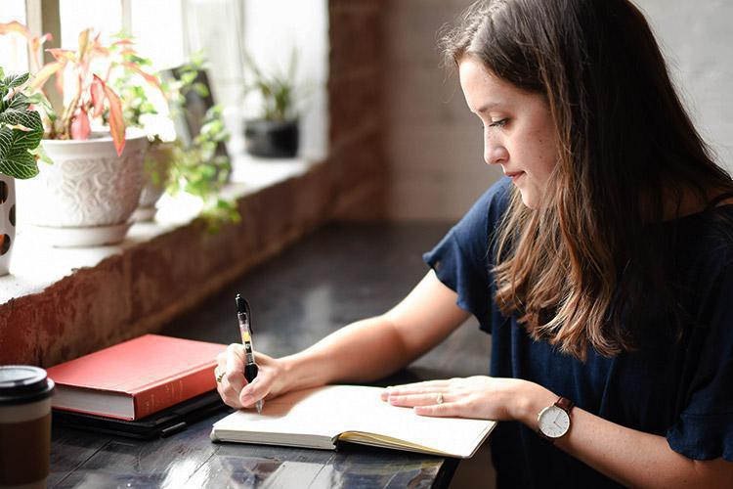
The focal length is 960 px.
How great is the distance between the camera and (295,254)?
8.73 feet

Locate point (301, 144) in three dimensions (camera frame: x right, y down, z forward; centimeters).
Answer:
(-21, -32, 311)

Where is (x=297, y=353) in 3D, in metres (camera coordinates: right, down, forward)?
(-0.12, 0.19, 1.64)

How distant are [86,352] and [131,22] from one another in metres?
0.93

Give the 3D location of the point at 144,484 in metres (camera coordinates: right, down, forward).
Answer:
(-0.28, 0.30, 1.19)

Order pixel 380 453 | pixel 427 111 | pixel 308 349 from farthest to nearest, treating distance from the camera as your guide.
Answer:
pixel 427 111
pixel 308 349
pixel 380 453

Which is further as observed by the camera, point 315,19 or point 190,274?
point 315,19

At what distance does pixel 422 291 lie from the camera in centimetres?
173

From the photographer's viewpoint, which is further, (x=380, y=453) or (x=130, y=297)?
(x=130, y=297)

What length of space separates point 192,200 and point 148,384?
0.88m

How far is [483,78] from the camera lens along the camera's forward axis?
136 centimetres

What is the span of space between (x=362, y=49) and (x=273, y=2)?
1.62 feet

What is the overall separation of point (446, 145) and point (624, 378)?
7.40 feet

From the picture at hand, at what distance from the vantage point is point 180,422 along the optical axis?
1.39 metres

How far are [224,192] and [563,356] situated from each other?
1.16 m

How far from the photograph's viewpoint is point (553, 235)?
1.48 m

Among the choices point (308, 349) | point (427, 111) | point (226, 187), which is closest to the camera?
point (308, 349)

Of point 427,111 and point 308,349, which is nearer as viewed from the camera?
point 308,349

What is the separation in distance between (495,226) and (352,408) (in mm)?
435

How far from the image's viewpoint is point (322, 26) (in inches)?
119

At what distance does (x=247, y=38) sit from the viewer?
3.00m

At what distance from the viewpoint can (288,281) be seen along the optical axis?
235 cm

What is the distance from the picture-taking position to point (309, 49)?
3.04 metres
